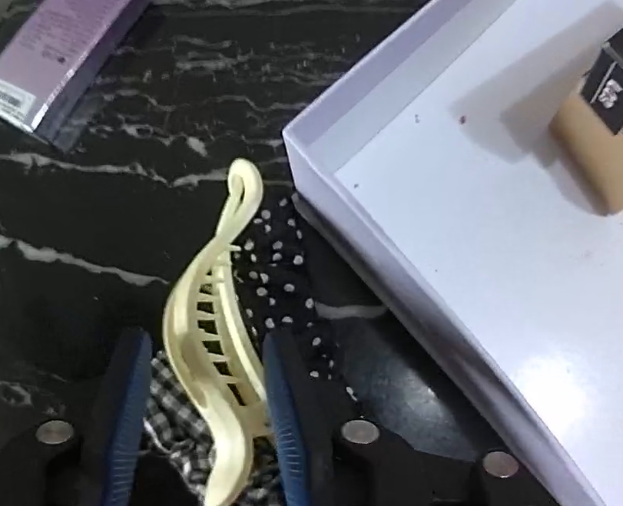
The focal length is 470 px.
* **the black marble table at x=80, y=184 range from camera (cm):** 17
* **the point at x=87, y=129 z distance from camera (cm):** 18
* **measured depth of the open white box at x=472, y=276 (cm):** 16
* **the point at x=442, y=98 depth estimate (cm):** 17
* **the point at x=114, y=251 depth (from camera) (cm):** 17
